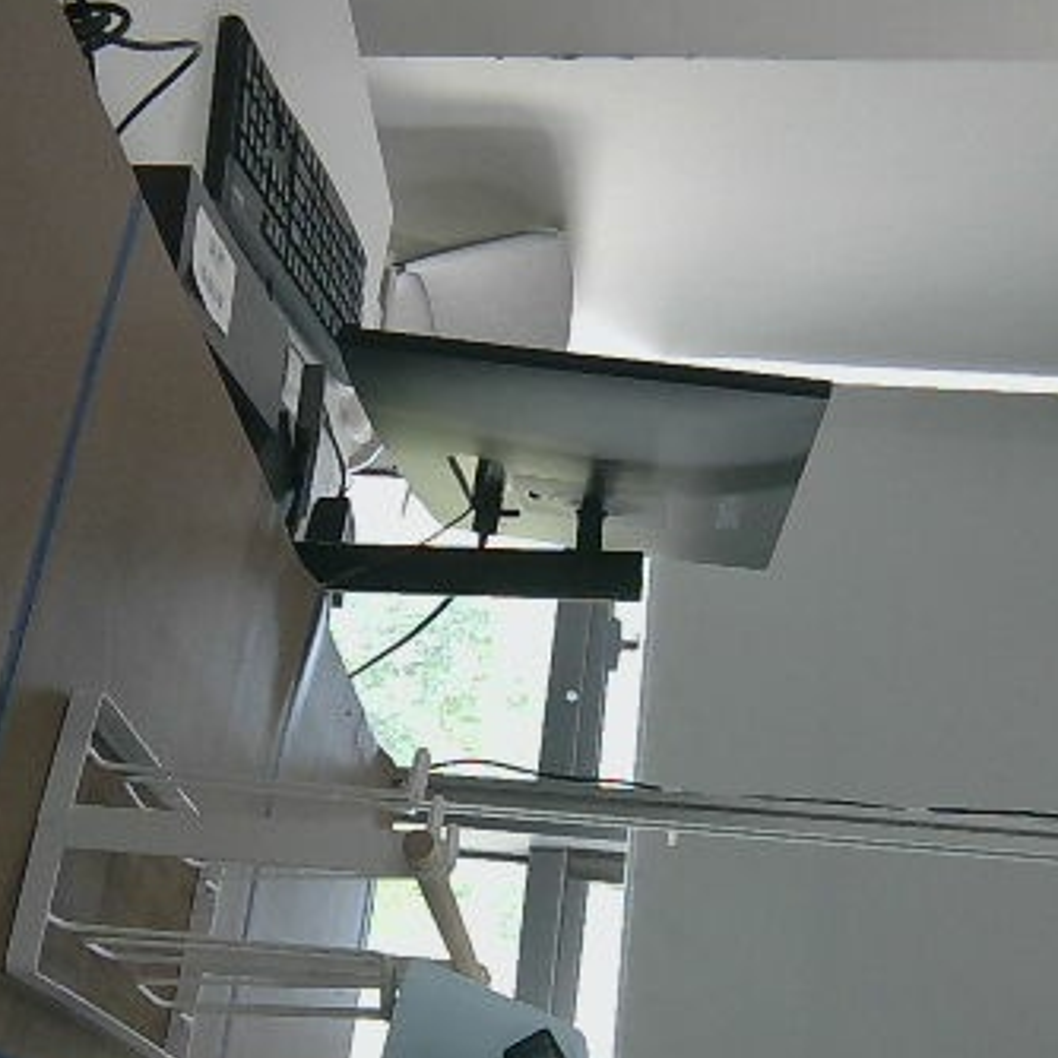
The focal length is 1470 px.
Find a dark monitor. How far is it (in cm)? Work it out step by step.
Pixel: (688, 454)
Edge pixels: (375, 428), (800, 476)
Size in pixels = sqrt((800 - 375)^2 + (476 - 428)^2) = 428 px
Physical size: about 31.2 cm
Depth = focal length * physical size / size in pixels = 1470 * 31.2 / 428 = 107.2 cm
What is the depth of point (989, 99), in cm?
214.0
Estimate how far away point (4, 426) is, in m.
0.58
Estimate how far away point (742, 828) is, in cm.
135.5
